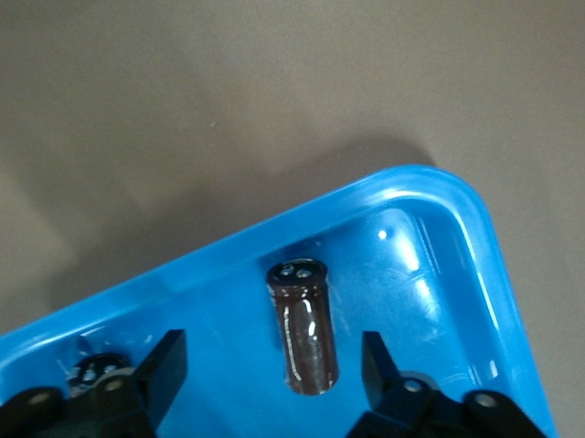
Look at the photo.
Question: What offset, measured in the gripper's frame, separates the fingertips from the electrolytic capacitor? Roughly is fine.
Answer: Move the gripper 14 millimeters right, 11 millimeters up and 1 millimeter forward.

